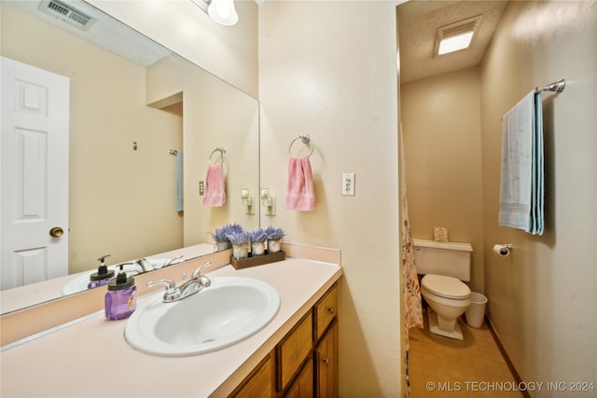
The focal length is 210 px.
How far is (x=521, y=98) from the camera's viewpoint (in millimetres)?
1328

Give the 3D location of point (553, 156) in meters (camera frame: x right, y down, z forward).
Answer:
(1.28, -0.22, 1.04)

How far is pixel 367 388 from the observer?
1.12 metres

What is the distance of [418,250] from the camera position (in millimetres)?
2230

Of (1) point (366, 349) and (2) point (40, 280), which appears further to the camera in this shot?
(1) point (366, 349)

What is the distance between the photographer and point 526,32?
49.4 inches

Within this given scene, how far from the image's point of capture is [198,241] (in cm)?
109

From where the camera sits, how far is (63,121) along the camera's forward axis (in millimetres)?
669

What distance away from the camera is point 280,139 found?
135 centimetres

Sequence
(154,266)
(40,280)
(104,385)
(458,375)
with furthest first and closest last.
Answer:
(458,375) → (154,266) → (40,280) → (104,385)

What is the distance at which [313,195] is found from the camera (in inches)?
47.2

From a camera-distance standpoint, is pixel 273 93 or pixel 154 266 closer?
pixel 154 266

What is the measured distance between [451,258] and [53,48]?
2.93m

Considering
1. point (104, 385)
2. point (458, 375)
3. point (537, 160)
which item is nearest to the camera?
point (104, 385)

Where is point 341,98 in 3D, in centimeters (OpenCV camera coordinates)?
(24, -56, 117)

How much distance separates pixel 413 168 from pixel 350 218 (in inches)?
66.9

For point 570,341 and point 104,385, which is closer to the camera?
point 104,385

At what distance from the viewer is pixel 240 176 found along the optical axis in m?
1.36

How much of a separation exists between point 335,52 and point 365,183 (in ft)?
2.52

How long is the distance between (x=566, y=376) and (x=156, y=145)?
82.8 inches

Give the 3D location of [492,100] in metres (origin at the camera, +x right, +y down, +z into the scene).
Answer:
(1.67, -0.85, 1.78)

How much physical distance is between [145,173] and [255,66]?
40.1 inches

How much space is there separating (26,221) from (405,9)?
175 centimetres
